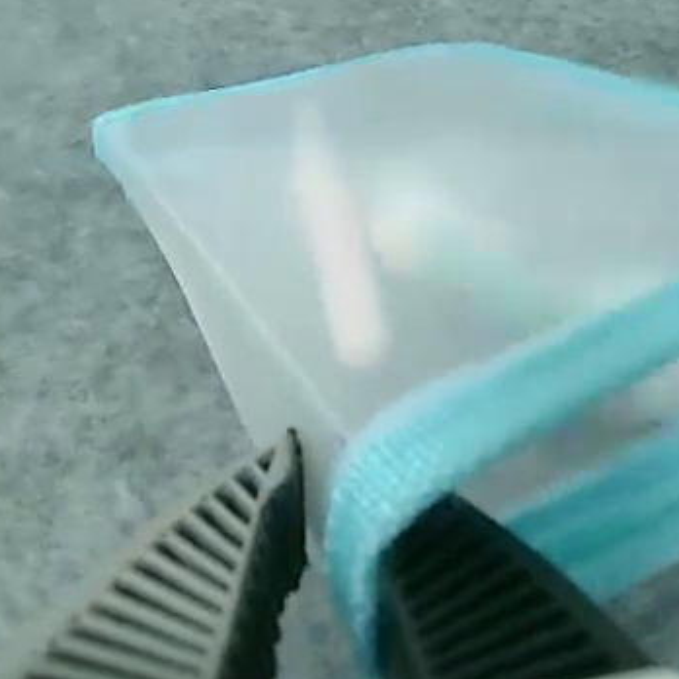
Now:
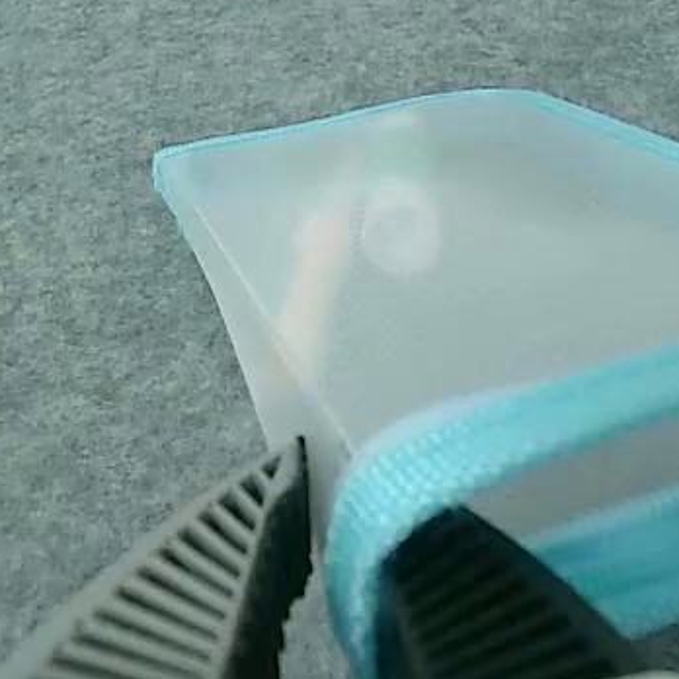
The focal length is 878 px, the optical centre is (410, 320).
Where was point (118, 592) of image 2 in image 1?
on the gripper
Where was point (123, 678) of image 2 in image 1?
on the gripper
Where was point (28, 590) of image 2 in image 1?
out of view
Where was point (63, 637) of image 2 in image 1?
on the gripper
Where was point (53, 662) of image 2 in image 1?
on the gripper
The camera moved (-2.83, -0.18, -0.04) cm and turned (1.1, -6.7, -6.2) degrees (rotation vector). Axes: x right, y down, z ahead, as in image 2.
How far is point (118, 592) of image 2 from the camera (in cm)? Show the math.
Match in image 1: it moves with the camera, so can't triangulate
Depth by eye ~ 9.3 cm
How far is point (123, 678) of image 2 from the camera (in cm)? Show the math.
Match in image 1: it moves with the camera, so can't triangulate
Depth by eye ~ 8.1 cm
